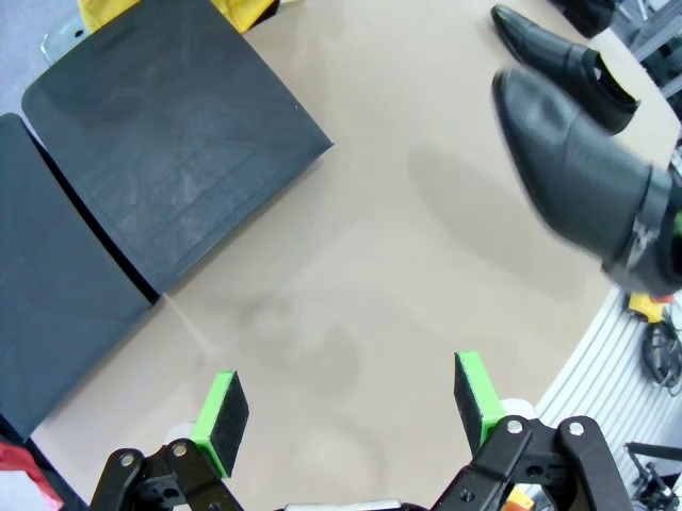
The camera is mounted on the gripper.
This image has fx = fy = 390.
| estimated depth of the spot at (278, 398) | 37.5 cm. |
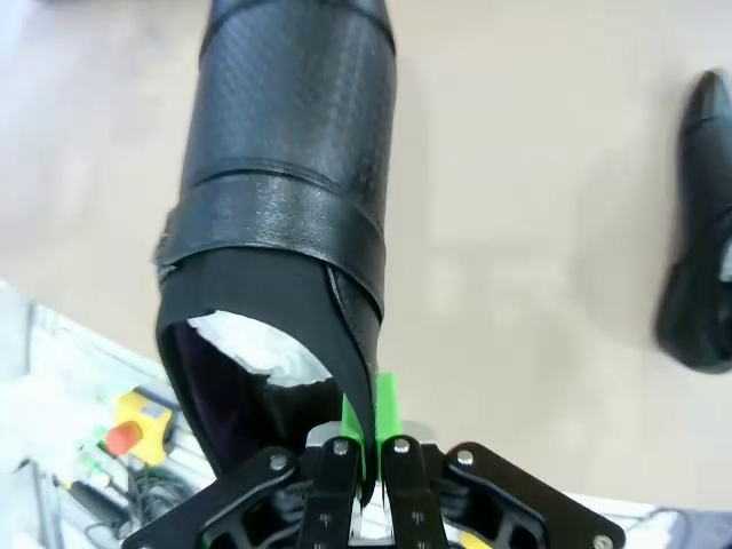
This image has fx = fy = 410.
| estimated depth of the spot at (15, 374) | 46.1 cm. |
